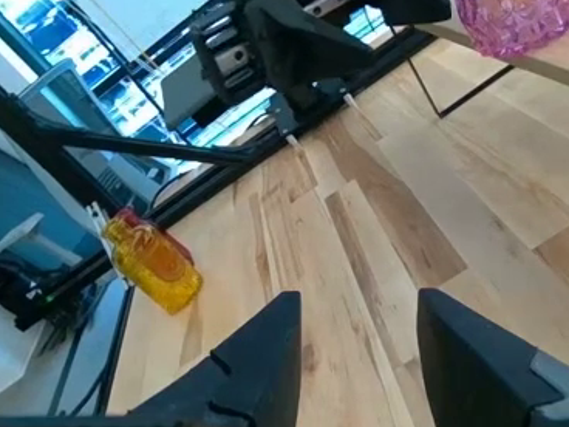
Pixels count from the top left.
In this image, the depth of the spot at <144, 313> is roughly 67.4 cm.
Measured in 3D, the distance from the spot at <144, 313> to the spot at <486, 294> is 46.5 cm.
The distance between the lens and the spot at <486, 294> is 35.6 cm.
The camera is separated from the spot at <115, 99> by 365.5 cm.
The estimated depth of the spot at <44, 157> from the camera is 76.7 cm.
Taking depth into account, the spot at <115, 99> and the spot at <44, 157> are 309.4 cm apart.
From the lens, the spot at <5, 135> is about 74.4 cm away.
